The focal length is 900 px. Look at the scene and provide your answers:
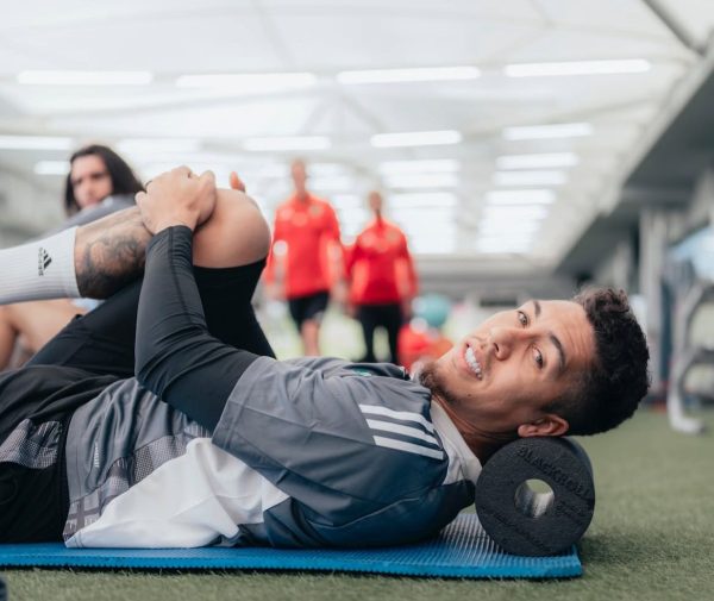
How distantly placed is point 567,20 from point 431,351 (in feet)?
21.1

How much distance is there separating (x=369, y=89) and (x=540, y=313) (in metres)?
8.85

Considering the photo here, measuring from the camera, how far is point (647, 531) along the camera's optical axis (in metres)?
2.12

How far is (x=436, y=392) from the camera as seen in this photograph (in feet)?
5.92

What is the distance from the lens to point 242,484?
5.56ft

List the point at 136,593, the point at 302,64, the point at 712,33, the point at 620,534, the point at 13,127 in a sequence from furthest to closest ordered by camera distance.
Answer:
the point at 13,127, the point at 302,64, the point at 712,33, the point at 620,534, the point at 136,593

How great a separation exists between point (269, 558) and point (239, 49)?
7.90 metres

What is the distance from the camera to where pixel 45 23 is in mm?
8367

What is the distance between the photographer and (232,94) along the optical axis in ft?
34.0

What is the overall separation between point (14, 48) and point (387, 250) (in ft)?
14.9

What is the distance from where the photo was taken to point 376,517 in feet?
5.36

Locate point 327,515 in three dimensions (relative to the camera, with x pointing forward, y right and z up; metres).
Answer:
(1.61, -0.05, -0.39)

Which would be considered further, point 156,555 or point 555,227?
point 555,227

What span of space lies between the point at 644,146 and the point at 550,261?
14838 millimetres

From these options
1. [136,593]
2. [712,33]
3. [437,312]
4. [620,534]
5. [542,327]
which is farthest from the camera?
[437,312]

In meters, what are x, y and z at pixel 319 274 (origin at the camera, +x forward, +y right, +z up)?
(6.24, -0.26, 0.18)

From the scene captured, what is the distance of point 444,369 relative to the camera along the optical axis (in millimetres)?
1788

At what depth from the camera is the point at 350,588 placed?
1.50 metres

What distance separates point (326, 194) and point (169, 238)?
15.8 metres

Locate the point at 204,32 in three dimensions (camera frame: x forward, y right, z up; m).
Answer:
(8.54, -1.45, 2.53)

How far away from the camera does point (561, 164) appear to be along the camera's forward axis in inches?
558

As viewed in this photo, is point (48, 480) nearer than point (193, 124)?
Yes

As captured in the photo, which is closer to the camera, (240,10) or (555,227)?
(240,10)
